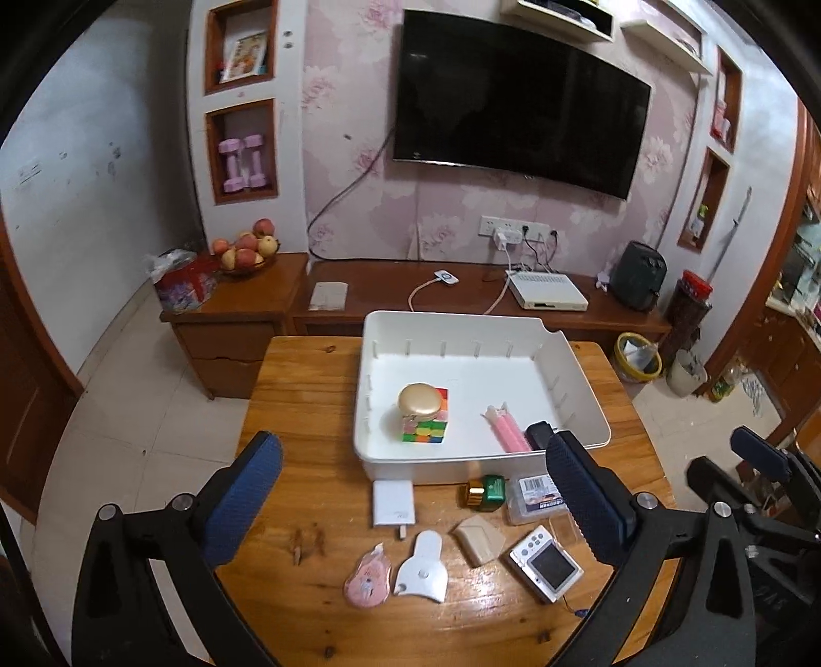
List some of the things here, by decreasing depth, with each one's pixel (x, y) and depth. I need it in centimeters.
white power adapter: [502, 238], 122.3 cm
white router: [532, 290], 117.3 cm
white plastic bin: [482, 361], 52.0 cm
rubik's cube: [430, 430], 38.1 cm
gold oval object: [419, 400], 36.5 cm
clear plastic box: [531, 498], 31.5 cm
white power adapter: [393, 501], 31.5 cm
beige plastic object: [482, 543], 28.3 cm
white handheld device: [542, 562], 26.3 cm
white plastic tool: [424, 574], 26.0 cm
pink plastic package: [368, 586], 24.7 cm

